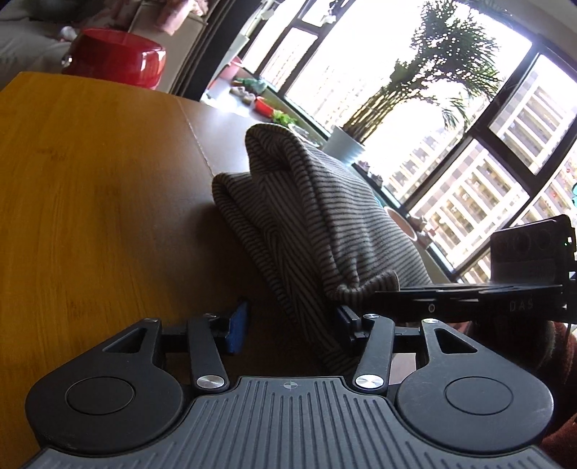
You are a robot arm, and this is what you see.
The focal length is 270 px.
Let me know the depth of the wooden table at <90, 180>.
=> Roughly 0.160m
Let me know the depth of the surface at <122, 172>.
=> Roughly 0.187m
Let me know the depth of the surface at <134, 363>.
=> Roughly 0.062m
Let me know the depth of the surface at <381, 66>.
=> Roughly 2.127m
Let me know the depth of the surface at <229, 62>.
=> Roughly 1.588m
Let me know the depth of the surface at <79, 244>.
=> Roughly 0.126m
